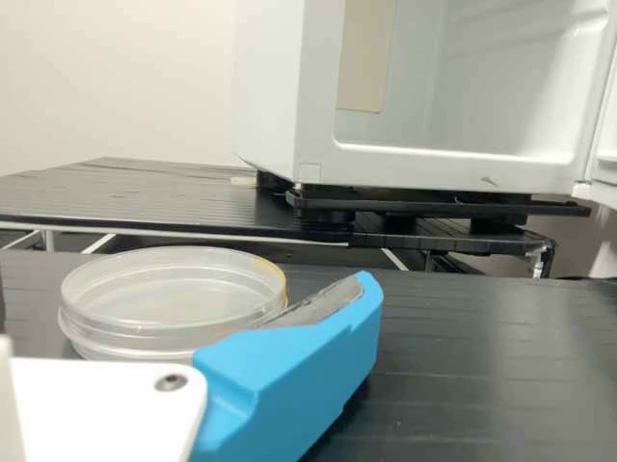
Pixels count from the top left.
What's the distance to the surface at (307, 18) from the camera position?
The surface at (307, 18) sits about 33.5cm away.
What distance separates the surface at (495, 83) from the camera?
Its depth is about 54.2cm.
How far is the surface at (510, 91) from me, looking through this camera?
It's roughly 51.7cm from the lens.
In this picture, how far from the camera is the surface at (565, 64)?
It's about 44.3cm away.
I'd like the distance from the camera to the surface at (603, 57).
About 41.1cm.
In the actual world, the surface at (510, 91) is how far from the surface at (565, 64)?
Straight line: 7.7cm.
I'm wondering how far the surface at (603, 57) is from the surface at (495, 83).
Roughly 14.0cm in a straight line.
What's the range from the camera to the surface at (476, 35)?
It's 56.8cm away.
